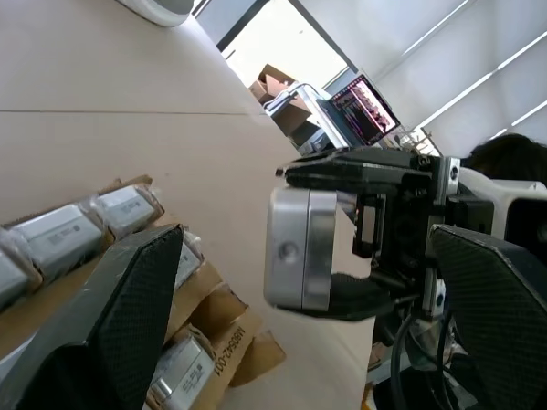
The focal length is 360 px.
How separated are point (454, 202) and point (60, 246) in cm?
18.1

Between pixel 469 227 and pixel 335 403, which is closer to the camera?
pixel 469 227

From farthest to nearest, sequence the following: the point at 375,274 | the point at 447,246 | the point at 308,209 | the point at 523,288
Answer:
the point at 375,274, the point at 308,209, the point at 447,246, the point at 523,288

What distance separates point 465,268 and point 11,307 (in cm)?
17.3

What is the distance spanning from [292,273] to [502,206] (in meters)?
0.09

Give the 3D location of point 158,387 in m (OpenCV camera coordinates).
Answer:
(-0.054, 0.086, 0.167)

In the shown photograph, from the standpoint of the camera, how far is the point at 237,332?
0.24 metres

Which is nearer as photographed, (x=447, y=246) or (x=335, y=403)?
(x=447, y=246)

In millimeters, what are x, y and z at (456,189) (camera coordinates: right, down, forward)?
(82, -7, 162)

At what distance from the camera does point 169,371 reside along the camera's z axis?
0.17 meters

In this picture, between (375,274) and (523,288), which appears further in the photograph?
(375,274)

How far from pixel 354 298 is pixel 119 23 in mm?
477

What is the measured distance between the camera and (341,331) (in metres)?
0.42

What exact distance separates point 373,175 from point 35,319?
6.06 inches

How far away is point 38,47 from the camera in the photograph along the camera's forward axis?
0.31 metres

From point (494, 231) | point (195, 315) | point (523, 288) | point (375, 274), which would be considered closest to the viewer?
point (523, 288)

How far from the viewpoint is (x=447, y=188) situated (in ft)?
0.52

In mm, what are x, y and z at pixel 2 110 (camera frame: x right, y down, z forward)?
(-184, -64, 244)

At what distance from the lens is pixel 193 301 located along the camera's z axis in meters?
0.23

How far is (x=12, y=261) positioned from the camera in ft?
0.49

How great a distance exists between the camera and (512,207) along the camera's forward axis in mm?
145

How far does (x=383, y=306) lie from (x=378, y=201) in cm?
5.0

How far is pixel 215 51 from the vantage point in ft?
2.30
